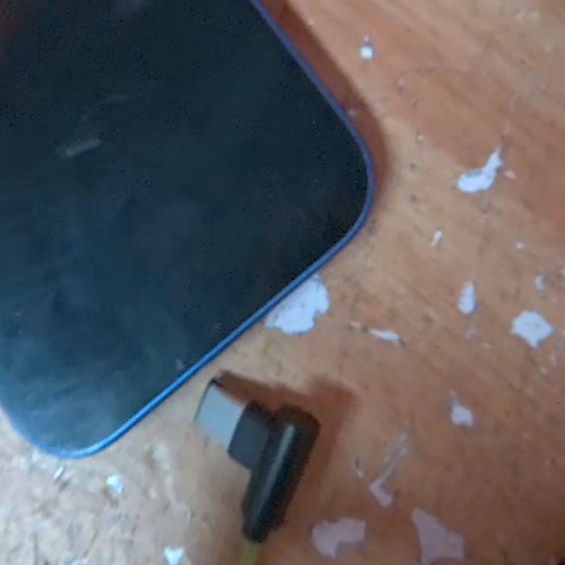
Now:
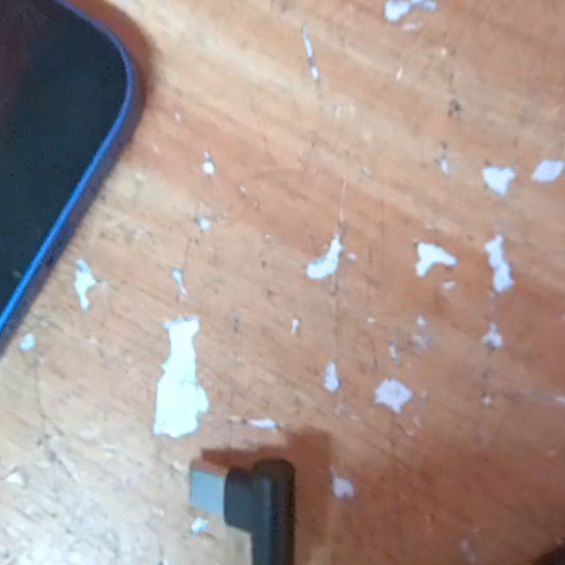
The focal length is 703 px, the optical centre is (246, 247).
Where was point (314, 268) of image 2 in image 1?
[467, 181]
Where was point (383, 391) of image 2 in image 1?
[522, 322]
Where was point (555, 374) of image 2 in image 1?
out of view
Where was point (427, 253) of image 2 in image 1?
out of view
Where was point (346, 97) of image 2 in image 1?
[531, 1]
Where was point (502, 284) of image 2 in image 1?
out of view
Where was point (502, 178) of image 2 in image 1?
out of view
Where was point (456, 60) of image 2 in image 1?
out of view
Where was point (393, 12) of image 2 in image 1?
out of view
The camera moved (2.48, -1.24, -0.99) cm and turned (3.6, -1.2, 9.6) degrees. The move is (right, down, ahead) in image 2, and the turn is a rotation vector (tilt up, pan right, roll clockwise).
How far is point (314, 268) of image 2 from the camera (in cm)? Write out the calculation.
In image 1: (467, 181)
Lens distortion: small
Corrected for the turn = (467, 181) rotated by (-3.6, 1.2, -9.6) degrees = (471, 188)
Parallax in x = 471 − 314 = 157 px
Pixels from centre = 471 − 246 = 225 px
Depth = (focal length × move right − pixels from centre × move ahead) ÷ parallax = (703 × 2.48 − 225 × (-0.99)) ÷ 157 = (1743.44 − (-222.75)) ÷ 157 = 1966.19 ÷ 157 = 12.5 cm
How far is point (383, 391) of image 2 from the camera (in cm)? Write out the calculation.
In image 1: (522, 322)
Lens distortion: small, but non-square pixels can throw off triangulation
Depth ≈ 12.0 cm
